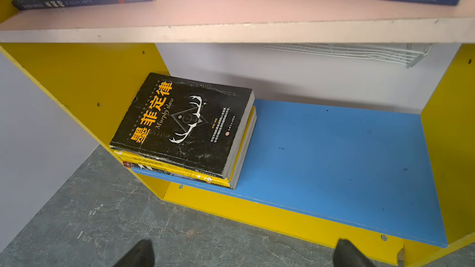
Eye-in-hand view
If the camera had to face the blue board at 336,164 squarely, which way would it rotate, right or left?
Right
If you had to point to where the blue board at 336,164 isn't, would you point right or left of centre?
Left
